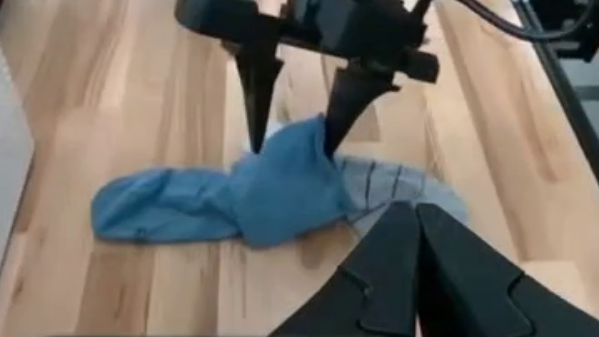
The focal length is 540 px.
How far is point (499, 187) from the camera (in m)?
0.450
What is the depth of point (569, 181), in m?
0.464
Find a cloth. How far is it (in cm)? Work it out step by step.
Location: (287, 191)
Edge pixels: (91, 208), (406, 167)
Span in pixels = √((406 - 91)² + (208 - 167)²) = 318 px
True span ≈ 23.4 cm
Distance = focal length · true span / span in pixels = 540 · 23.4 / 318 = 39.7 cm
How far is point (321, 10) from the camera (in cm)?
34.0
